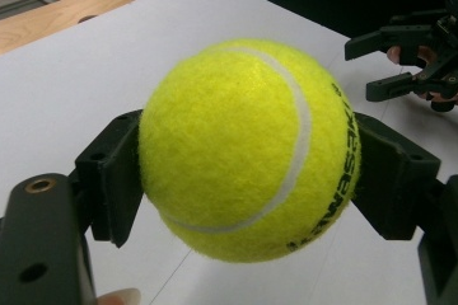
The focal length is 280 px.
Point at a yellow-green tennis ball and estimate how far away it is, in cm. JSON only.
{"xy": [251, 149], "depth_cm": 6.8}
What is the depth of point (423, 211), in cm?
7.6
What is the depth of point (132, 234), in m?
0.207
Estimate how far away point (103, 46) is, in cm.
33.7
